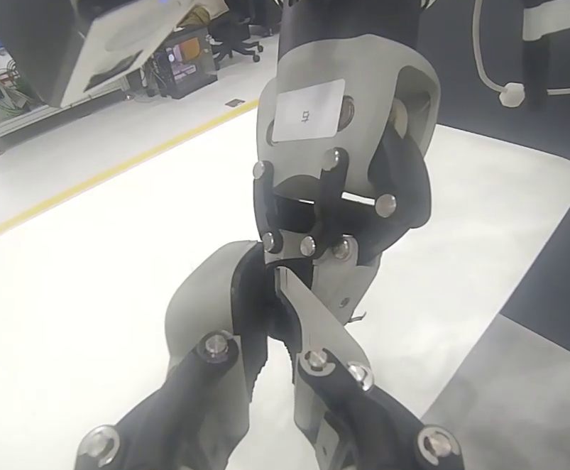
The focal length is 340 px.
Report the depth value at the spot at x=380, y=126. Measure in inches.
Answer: I'd say 4.7 inches.
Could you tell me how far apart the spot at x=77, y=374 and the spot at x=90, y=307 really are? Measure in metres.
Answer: Straight line: 0.089 metres.
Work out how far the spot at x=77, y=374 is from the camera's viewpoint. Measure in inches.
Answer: Somewhere near 12.3 inches.
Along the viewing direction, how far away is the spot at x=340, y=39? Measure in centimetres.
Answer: About 12.8 centimetres.
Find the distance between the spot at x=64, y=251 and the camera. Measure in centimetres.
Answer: 46.5 centimetres from the camera.
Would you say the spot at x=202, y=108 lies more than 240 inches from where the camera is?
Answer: no
